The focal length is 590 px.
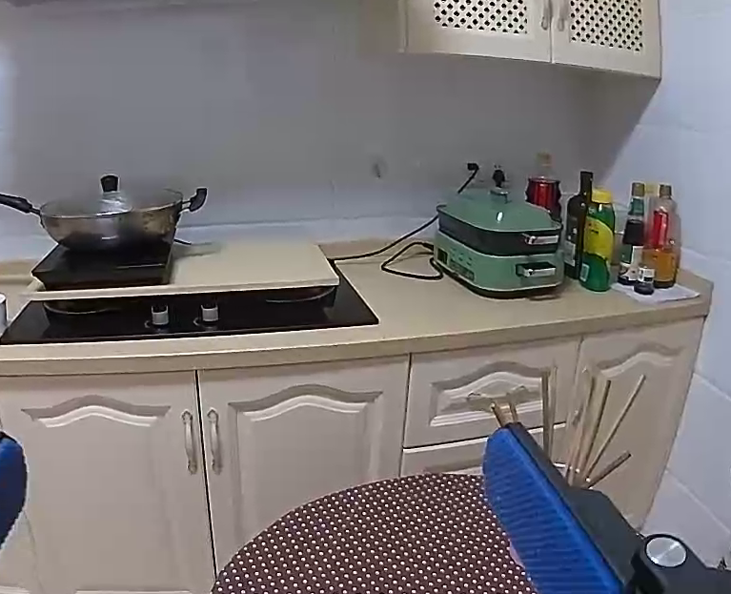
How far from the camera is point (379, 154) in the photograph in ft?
5.102

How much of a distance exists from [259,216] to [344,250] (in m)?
0.243

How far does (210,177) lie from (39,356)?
0.697 meters

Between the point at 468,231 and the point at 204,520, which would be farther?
the point at 468,231

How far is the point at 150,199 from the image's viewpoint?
1.205 meters

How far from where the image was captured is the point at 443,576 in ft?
2.074

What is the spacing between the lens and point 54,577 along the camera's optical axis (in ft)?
3.631

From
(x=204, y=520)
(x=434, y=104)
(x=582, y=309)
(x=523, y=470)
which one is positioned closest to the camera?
(x=523, y=470)

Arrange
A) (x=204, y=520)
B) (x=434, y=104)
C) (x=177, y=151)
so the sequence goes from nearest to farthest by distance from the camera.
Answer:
1. (x=204, y=520)
2. (x=177, y=151)
3. (x=434, y=104)

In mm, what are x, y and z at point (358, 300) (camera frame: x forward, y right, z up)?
(1254, -14, -8)

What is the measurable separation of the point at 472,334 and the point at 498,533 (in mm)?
484

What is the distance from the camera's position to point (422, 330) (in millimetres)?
1129

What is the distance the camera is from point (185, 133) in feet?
4.649

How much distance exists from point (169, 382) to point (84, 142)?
0.744m

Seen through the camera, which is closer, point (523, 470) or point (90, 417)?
point (523, 470)

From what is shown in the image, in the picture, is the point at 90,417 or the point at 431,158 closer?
the point at 90,417

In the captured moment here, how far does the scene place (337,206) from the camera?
157.5 centimetres

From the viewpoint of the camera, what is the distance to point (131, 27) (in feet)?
4.237

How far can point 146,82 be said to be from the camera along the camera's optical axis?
1.348m

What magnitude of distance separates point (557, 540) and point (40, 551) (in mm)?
1337

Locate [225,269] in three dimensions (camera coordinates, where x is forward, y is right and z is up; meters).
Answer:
(1.219, -0.294, 0.058)

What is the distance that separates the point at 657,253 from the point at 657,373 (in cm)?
29.2

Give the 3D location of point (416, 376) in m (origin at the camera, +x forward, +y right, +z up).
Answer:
(1.136, 0.100, -0.152)
